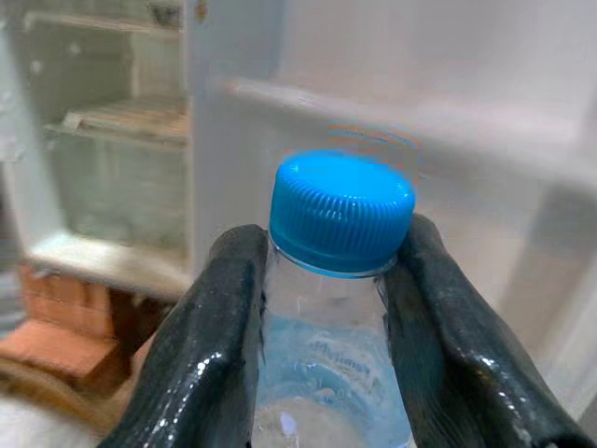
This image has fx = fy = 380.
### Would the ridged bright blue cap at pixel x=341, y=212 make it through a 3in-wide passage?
yes

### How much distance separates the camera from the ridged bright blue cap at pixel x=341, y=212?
6.8cm or so.

